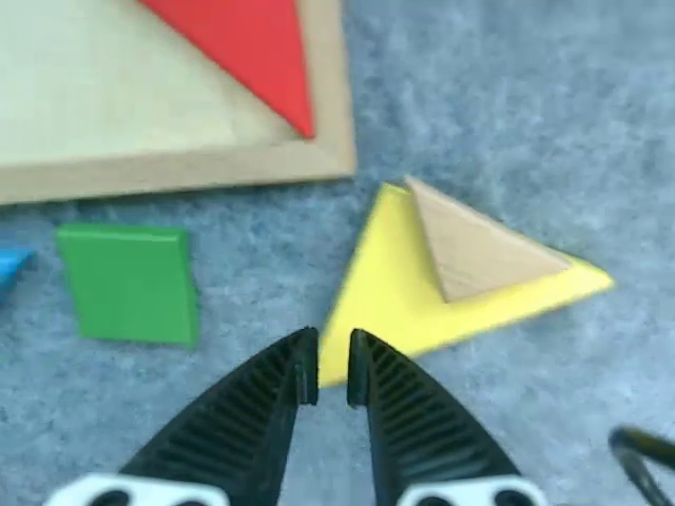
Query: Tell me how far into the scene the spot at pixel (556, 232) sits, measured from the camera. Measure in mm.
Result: The depth is 136 mm.
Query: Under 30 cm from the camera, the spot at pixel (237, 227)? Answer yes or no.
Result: Yes
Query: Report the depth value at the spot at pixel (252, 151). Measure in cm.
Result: 11.9 cm or so.
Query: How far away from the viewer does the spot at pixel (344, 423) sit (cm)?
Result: Roughly 16.5 cm from the viewpoint.
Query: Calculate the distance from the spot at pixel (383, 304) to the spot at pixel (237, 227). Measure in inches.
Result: The distance is about 1.9 in.
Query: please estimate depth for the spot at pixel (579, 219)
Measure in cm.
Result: Approximately 13.4 cm.
